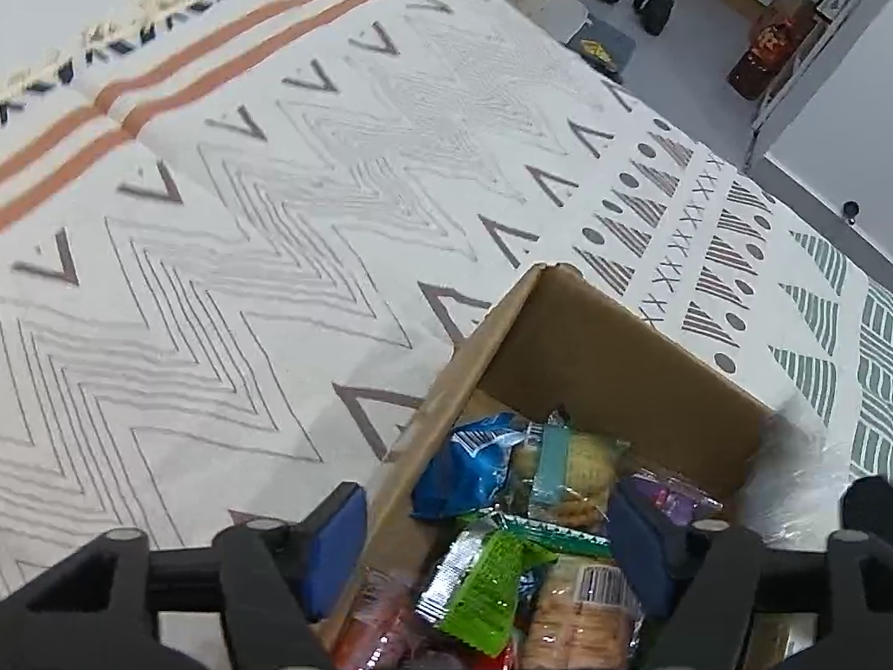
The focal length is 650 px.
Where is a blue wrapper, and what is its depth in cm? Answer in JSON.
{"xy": [464, 476], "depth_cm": 26.5}
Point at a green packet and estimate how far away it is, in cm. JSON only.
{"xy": [469, 597], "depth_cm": 21.6}
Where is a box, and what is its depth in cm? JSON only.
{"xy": [555, 344], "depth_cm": 29.2}
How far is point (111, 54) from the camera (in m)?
0.377
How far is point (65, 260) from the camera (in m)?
0.290
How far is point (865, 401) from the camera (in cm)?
45.9
